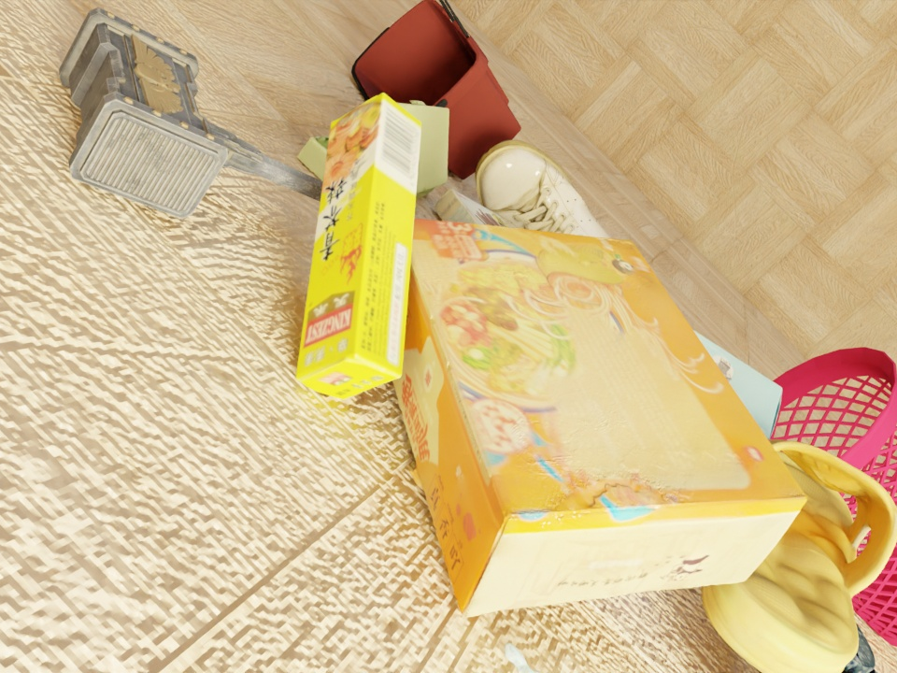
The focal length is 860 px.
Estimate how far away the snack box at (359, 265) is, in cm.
40.7
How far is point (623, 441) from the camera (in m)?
0.378
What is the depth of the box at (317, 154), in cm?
67.0
